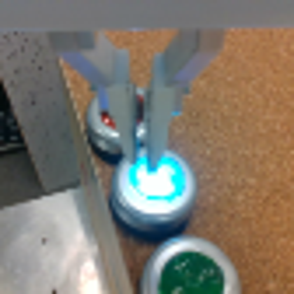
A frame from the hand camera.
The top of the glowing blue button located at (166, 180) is 1.8 inches above the table.
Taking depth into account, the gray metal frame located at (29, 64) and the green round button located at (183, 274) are 42.9 inches apart.
